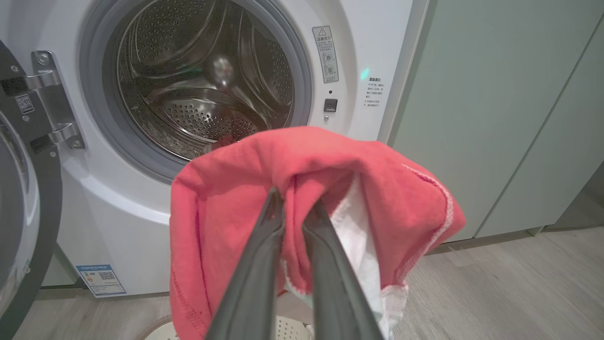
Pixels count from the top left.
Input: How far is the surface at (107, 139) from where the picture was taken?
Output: 0.354 m
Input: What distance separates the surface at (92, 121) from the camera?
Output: 0.334 m
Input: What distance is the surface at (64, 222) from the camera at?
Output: 0.401 m
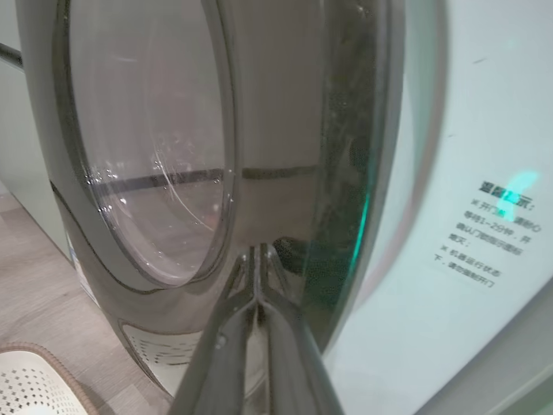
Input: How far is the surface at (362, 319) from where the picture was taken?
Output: 0.191 m
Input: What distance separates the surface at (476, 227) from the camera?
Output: 0.138 m
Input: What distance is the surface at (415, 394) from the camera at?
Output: 0.187 m
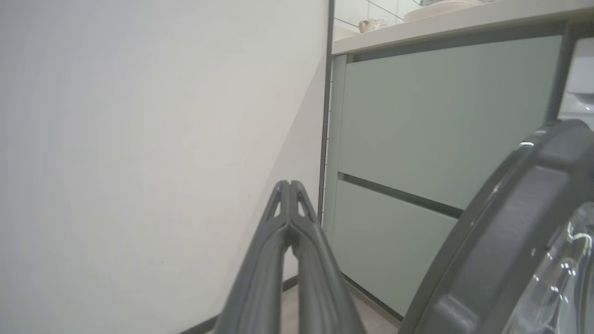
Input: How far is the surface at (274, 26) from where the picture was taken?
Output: 0.673 m
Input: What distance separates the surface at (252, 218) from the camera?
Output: 0.789 m
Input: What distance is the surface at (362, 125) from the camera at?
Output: 0.724 m
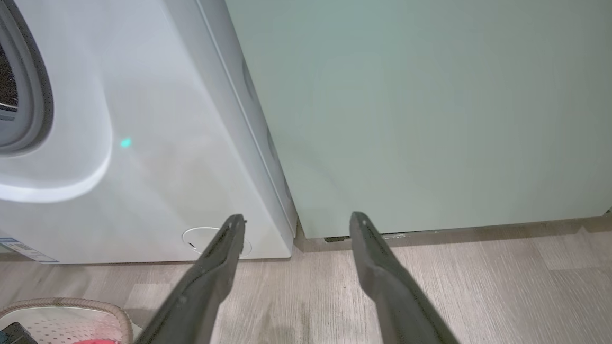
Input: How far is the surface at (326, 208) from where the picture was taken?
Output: 0.336 m
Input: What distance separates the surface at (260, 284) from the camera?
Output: 0.449 m
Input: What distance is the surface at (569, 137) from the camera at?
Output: 0.245 m
